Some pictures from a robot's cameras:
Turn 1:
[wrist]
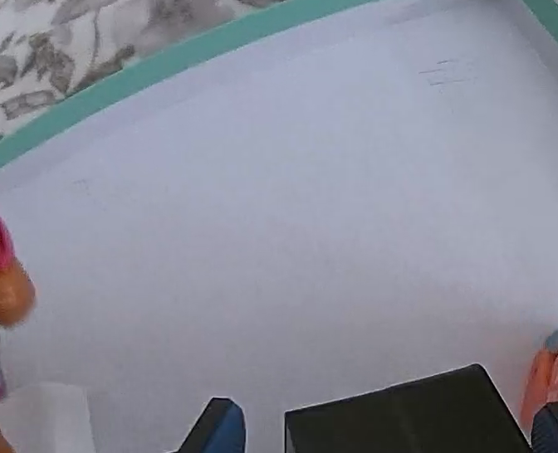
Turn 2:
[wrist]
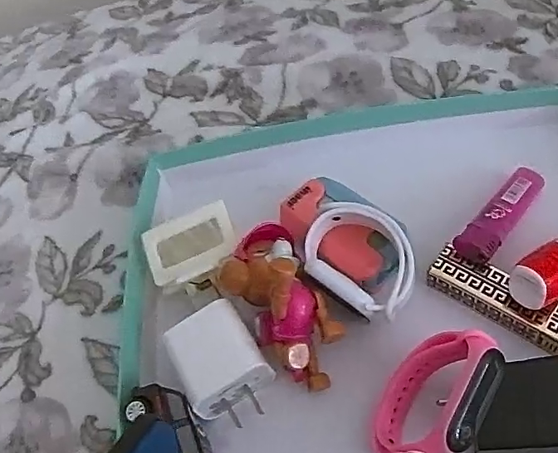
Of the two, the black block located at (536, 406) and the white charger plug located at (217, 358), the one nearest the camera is the black block.
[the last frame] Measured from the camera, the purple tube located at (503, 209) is 0.246 m away.
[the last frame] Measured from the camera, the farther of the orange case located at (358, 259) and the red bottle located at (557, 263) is the orange case.
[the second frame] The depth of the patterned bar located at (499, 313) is 0.222 m.
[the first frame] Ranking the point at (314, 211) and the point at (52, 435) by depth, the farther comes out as the point at (314, 211).
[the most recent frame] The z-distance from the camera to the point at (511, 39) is 0.365 m.
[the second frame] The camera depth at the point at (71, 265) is 0.327 m.
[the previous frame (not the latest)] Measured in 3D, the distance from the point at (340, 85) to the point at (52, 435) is 0.174 m.
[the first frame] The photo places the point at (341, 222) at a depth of 0.182 m.
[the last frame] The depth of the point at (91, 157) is 0.371 m.
